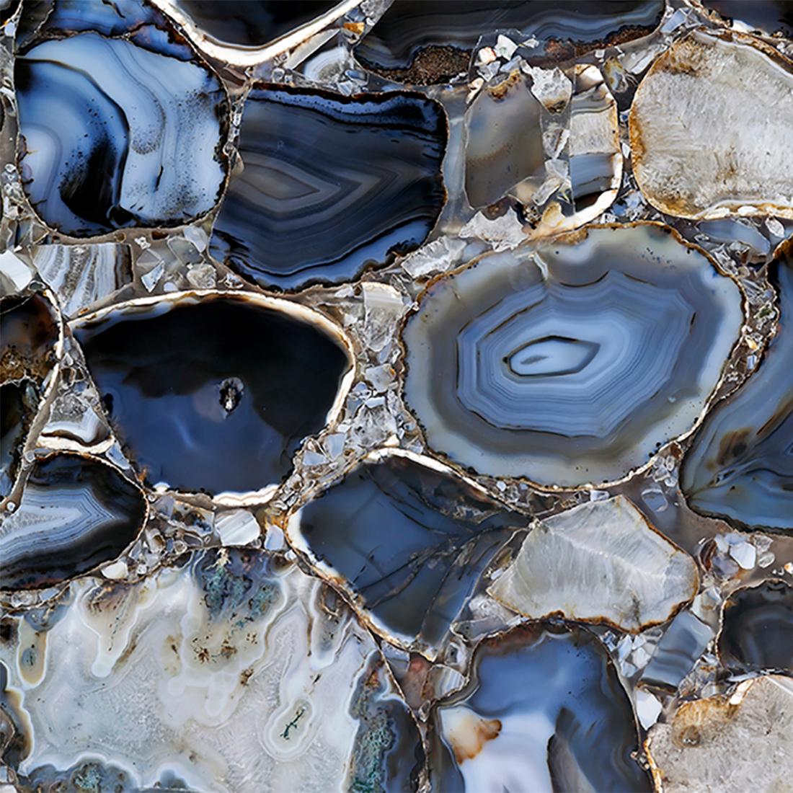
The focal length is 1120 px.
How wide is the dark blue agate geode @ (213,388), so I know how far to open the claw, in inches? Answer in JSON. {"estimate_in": 2.2}
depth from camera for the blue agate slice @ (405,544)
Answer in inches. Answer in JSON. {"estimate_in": 10.2}
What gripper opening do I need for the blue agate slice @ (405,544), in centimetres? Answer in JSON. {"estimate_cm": 4.4}
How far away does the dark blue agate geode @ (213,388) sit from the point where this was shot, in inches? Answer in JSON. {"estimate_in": 10.1}
